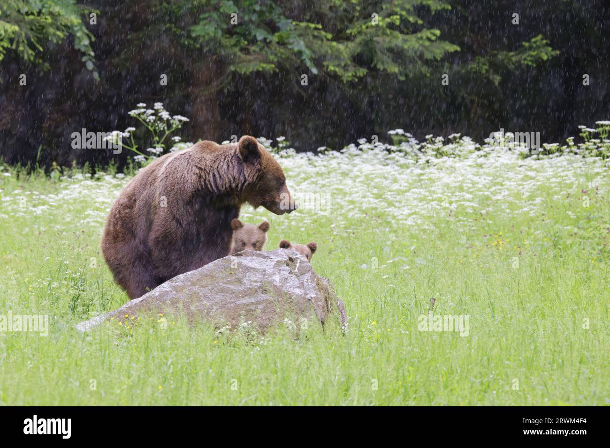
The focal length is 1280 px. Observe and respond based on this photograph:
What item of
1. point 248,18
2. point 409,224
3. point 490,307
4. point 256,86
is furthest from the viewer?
point 256,86

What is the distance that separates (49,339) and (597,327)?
4.45m

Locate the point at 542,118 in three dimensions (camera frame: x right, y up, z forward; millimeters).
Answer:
(7418, 3288, 40031)

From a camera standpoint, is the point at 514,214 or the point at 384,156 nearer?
the point at 514,214

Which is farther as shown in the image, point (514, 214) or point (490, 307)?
point (514, 214)

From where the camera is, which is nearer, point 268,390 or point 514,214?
point 268,390

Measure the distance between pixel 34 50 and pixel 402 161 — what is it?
10.3 metres

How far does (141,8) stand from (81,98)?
3.72m

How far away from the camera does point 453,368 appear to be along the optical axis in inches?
331

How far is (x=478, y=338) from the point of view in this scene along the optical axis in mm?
9492

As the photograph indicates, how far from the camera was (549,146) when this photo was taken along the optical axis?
27594 mm

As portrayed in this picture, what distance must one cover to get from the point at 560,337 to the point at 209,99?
24.2 meters

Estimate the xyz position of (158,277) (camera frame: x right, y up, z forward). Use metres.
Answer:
(-1.40, -0.51, 12.27)

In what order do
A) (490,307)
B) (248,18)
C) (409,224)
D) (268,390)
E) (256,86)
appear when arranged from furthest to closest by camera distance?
1. (256,86)
2. (248,18)
3. (409,224)
4. (490,307)
5. (268,390)

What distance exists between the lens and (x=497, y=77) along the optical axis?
3447 cm

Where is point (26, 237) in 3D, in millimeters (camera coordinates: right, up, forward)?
(-4153, -199, 19125)

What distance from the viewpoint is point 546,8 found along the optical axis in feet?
120

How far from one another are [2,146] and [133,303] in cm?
2631

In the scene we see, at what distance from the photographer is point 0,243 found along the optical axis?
18.2 m

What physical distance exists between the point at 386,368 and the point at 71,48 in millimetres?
27387

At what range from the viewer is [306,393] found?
756cm

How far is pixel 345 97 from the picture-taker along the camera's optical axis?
125ft

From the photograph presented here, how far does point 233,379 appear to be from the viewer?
7.83 m
